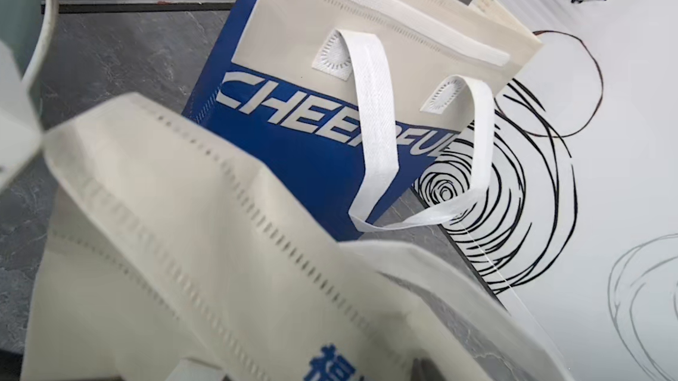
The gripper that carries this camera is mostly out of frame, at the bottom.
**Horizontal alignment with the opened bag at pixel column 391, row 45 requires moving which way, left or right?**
right

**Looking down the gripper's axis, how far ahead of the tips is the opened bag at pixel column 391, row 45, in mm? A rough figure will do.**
175 millimeters

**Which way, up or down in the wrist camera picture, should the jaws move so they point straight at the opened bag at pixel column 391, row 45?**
up

